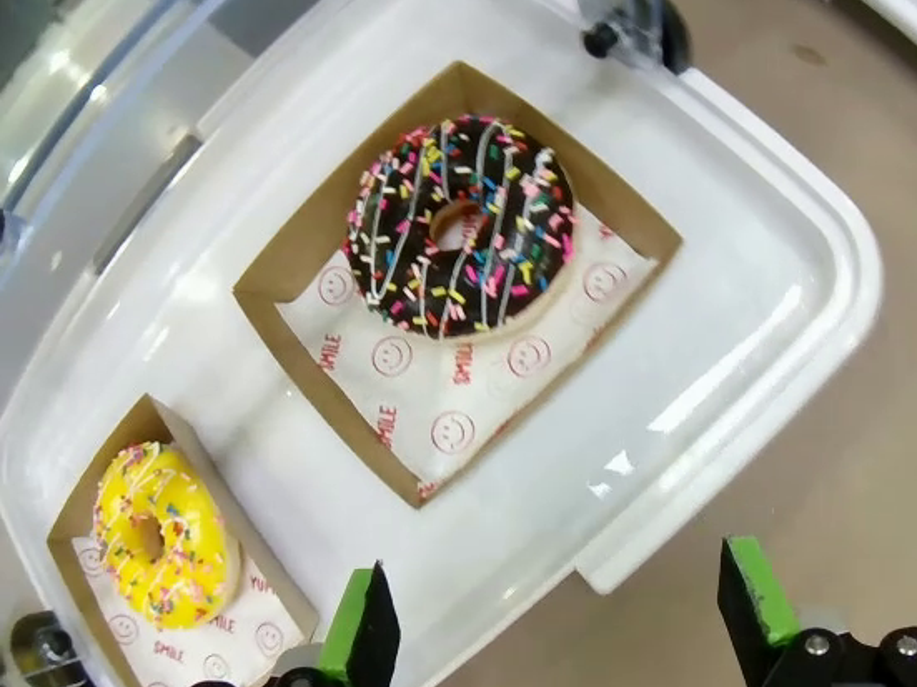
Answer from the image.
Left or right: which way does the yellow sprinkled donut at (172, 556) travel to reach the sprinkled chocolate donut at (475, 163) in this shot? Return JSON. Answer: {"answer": "right"}
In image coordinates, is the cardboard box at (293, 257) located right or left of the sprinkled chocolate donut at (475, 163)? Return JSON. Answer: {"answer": "left"}
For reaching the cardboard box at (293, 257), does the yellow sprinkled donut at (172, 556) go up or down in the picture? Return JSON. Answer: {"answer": "up"}
